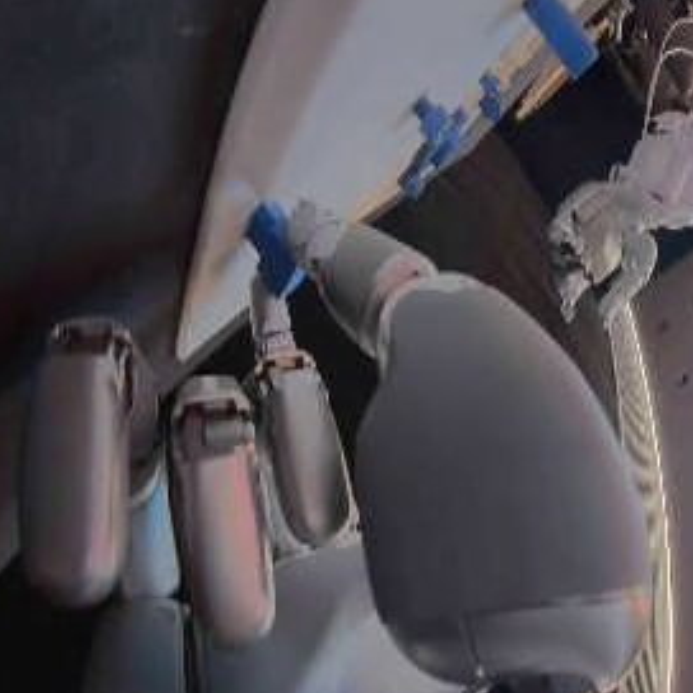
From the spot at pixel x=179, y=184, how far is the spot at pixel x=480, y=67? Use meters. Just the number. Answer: 0.188
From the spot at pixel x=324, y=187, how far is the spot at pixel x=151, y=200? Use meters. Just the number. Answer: 0.083
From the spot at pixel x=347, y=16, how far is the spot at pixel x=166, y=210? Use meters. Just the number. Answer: 0.066
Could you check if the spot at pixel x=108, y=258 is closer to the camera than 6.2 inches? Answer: Yes.
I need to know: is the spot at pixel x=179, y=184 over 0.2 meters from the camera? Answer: No.
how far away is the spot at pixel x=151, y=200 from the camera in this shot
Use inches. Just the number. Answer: 3.3
